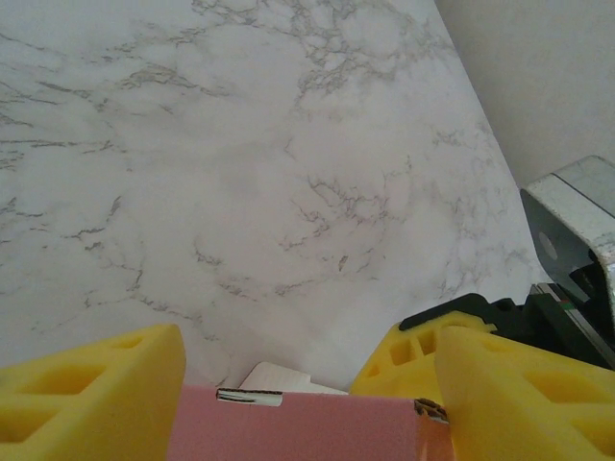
Measured from the camera, the closer of the surface at column 445, row 74 and the surface at column 18, row 110 is the surface at column 18, row 110.
Measured from the camera, the surface at column 332, row 368 is 0.232 meters away.
In the real scene, the surface at column 493, row 229 and the surface at column 445, row 74 are separated by 0.211 meters, point to point.
Between the surface at column 303, row 357 and the surface at column 493, row 229, the nearer to the camera turns out to be the surface at column 303, row 357.
Relative to the camera, the surface at column 124, row 136 sits at a depth of 0.187 meters.
